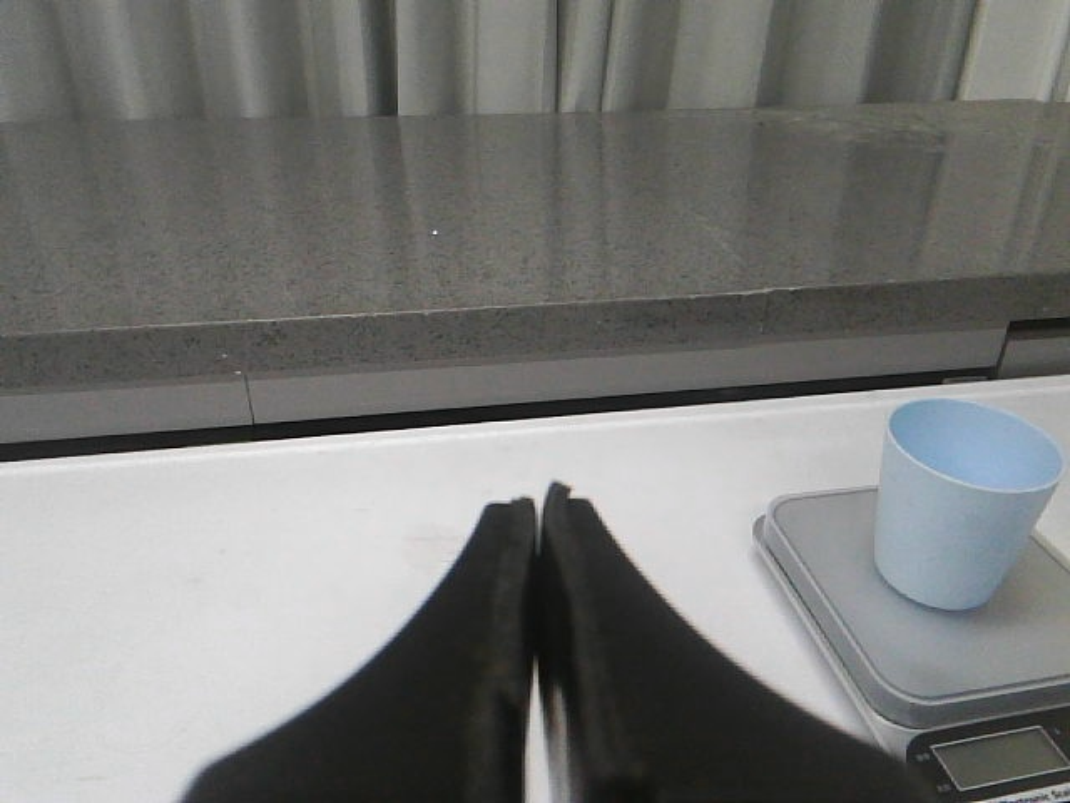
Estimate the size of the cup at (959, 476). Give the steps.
Physical span ≈ 10.0 cm
Endpoints: (902, 592), (994, 408)
Span in the image = √((994 − 902)² + (592 − 408)²) = 206 px
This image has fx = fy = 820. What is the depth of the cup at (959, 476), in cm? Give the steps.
Depth = focal length × physical span / span in the image = 820 × 10.0 / 206 = 39.8 cm
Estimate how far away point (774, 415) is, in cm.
62.2
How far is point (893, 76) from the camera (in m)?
1.21
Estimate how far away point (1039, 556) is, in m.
0.43
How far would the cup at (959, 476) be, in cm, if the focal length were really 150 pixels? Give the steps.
Depth = focal length × physical span / span in the image = 150 × 10.0 / 206 = 7.3 cm
